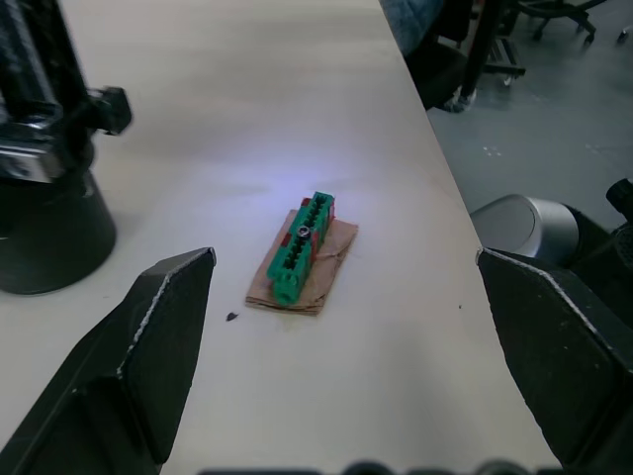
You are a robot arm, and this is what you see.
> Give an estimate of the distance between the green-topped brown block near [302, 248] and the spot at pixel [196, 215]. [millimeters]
about 54 mm
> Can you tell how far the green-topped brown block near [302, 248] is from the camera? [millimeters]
about 136 mm
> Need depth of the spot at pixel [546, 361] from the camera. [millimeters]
about 72 mm
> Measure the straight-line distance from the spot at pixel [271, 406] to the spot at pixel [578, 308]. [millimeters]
about 79 mm
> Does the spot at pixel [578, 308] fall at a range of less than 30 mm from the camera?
nope
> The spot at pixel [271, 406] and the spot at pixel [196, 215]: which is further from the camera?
the spot at pixel [196, 215]
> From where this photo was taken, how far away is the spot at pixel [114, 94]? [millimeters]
about 113 mm
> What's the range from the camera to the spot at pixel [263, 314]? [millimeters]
about 130 mm
